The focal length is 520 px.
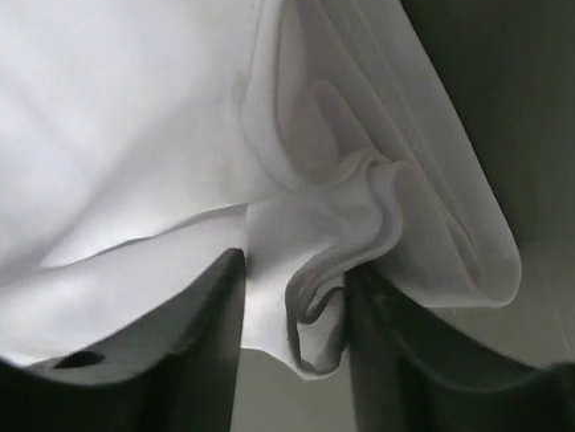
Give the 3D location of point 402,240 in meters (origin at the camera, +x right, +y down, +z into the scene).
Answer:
(0.029, 0.006, 0.129)

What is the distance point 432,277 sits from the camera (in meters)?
0.134

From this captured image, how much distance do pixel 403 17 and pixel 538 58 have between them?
0.029 meters

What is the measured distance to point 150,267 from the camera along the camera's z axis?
0.201m

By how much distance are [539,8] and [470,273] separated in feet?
0.224

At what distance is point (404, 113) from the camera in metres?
0.121

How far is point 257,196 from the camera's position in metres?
0.152

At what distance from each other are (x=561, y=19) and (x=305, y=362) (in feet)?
0.322

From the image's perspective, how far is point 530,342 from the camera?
14.7 centimetres

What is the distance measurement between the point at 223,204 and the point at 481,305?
0.271ft

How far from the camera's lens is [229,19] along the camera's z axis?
12.7 centimetres

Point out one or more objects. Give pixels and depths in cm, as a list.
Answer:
- white shirt (321, 263): 12.7 cm

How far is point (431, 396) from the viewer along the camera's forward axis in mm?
55

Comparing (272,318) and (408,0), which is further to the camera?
(272,318)

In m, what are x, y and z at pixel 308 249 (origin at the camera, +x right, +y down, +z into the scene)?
(0.005, 0.008, 0.133)

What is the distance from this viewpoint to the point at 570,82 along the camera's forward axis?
0.100 meters

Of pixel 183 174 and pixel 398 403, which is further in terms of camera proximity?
pixel 183 174

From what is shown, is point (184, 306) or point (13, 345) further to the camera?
point (13, 345)
